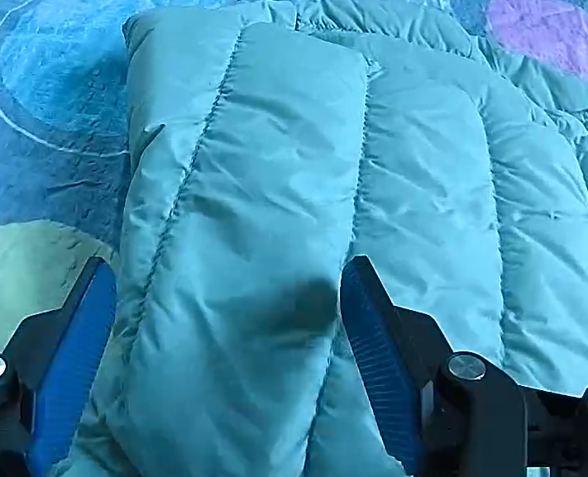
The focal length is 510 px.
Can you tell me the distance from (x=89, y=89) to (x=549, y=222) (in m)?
0.208

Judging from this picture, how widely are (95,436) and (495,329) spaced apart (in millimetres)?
120

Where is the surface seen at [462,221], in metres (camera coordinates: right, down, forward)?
(0.057, -0.004, 0.165)

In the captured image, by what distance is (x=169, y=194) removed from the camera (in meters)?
0.142

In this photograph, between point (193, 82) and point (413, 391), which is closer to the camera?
point (413, 391)

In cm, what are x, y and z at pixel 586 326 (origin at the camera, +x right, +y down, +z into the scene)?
(10.2, 3.5, 15.5)

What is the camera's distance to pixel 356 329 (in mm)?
113

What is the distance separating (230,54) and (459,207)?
0.323 feet

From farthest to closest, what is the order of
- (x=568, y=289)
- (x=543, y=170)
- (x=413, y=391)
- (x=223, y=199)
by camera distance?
(x=543, y=170), (x=568, y=289), (x=223, y=199), (x=413, y=391)

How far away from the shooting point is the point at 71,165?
0.193m

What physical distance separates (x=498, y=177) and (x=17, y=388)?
0.174 metres

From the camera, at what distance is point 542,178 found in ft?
0.620

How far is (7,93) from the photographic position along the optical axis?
20.5cm

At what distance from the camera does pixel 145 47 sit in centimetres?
17.3

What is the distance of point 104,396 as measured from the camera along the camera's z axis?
0.127m

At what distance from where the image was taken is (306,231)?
0.463 feet

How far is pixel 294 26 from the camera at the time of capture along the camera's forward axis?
234mm

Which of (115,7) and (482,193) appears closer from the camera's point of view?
(482,193)

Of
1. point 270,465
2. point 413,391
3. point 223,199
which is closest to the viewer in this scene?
point 413,391

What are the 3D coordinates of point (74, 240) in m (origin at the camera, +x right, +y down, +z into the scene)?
(-0.080, 0.003, 0.175)

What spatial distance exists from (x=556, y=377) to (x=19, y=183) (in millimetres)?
207

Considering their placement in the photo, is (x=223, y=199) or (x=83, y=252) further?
(x=83, y=252)
